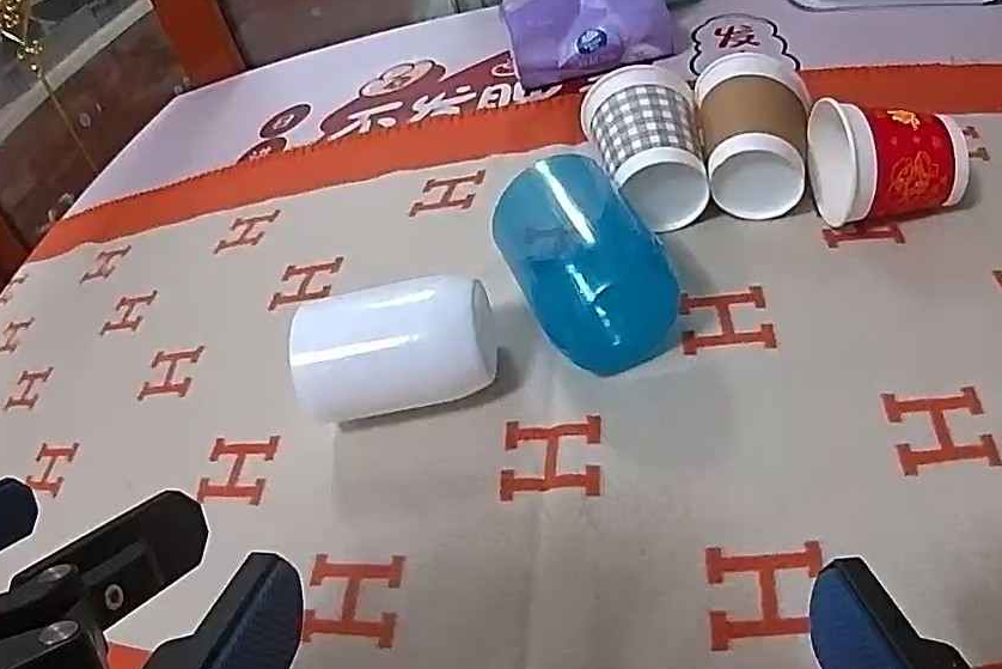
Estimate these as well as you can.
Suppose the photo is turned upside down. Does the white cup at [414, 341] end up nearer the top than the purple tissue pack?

Yes

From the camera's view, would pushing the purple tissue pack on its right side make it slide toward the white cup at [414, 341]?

Yes

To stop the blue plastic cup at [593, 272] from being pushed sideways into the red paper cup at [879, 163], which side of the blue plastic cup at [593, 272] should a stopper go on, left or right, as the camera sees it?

Right

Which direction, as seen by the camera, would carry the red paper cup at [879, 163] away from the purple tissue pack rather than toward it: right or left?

Right

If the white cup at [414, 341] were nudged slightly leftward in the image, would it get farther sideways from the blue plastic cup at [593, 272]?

Yes

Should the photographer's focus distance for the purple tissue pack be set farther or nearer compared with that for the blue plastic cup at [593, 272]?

Farther

